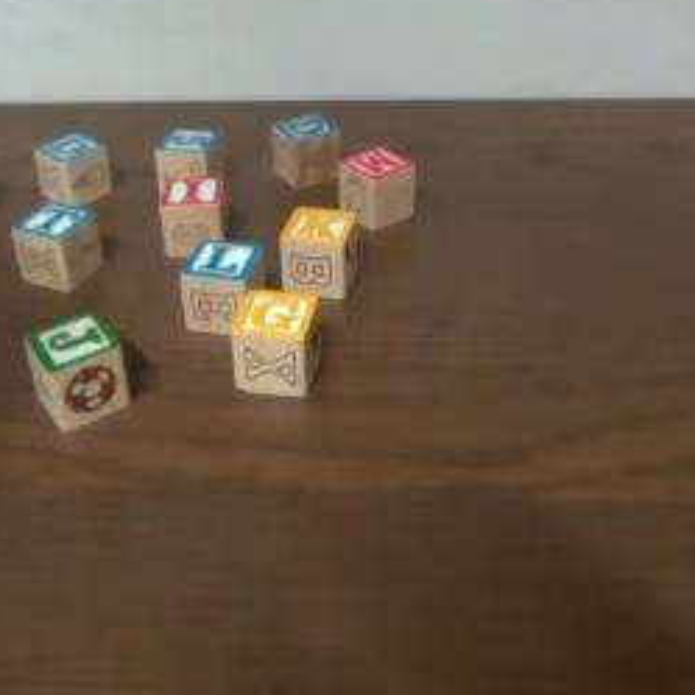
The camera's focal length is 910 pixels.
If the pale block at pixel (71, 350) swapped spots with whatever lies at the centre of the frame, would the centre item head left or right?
left
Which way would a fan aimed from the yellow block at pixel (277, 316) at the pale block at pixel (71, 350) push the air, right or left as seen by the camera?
left
